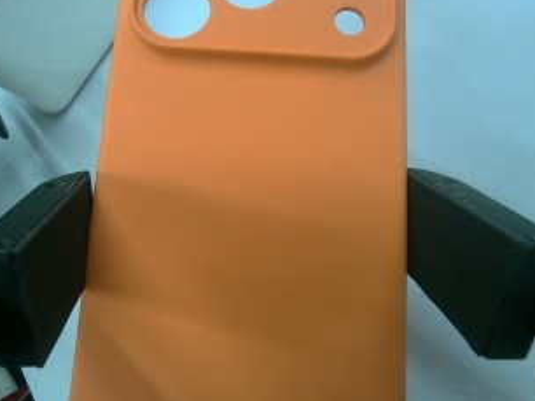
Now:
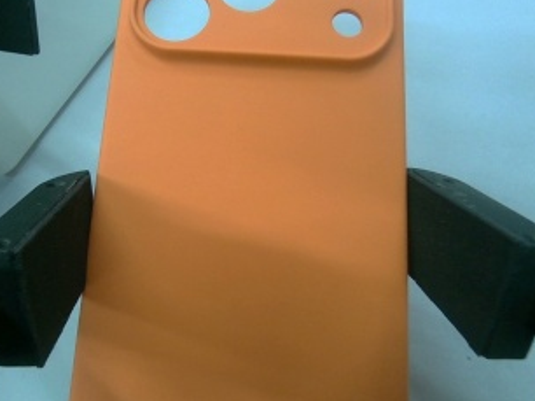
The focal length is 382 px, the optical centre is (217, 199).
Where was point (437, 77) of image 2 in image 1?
[452, 37]
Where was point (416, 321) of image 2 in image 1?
hidden
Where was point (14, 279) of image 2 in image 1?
on the gripper
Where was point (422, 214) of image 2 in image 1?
on the gripper
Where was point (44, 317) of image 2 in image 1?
on the gripper
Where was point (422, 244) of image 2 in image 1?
on the gripper
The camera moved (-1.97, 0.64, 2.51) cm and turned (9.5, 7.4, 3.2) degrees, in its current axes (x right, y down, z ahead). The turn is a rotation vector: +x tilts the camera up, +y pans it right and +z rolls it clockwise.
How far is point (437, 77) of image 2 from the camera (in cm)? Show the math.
In image 1: (452, 37)
Lens distortion: small
Corrected for the turn = (452, 37) rotated by (-9.5, -7.4, -3.2) degrees = (372, 105)
Disparity in x = 372 − 437 = -65 px
Pixels from centre = 372 − 217 = 155 px
Depth = (focal length × move right − pixels from centre × move ahead) ÷ disparity = (382 × (-1.97) − 155 × 2.51) ÷ (-65) = (-752.54 − 389.05) ÷ (-65) = -1141.59 ÷ (-65) = 17.6 cm
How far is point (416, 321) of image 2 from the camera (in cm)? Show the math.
In image 1: hidden, so can't triangulate
Estimated depth ≈ 13.4 cm
